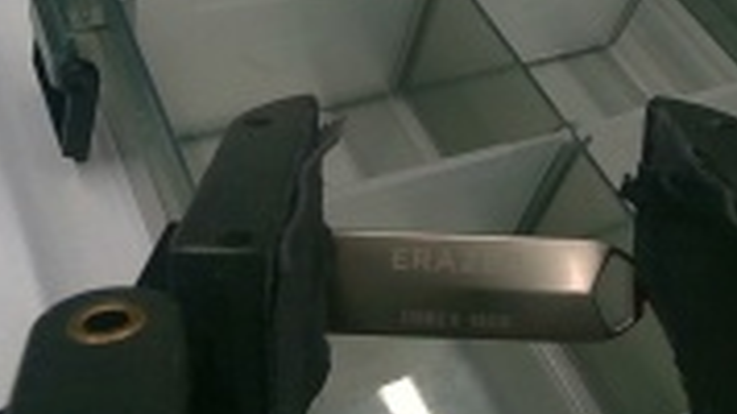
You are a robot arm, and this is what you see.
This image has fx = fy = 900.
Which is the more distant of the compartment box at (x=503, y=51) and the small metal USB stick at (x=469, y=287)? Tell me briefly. The compartment box, by depth.
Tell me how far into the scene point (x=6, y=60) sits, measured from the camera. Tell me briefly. It's 189 mm away.
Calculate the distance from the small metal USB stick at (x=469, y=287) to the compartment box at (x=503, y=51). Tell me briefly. Roughly 81 mm.
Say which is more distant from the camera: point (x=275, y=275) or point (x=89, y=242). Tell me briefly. Point (x=89, y=242) is the more distant one.
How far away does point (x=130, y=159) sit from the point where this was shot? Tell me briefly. 161 mm or so.
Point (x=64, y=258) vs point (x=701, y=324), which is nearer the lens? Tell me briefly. Point (x=701, y=324).
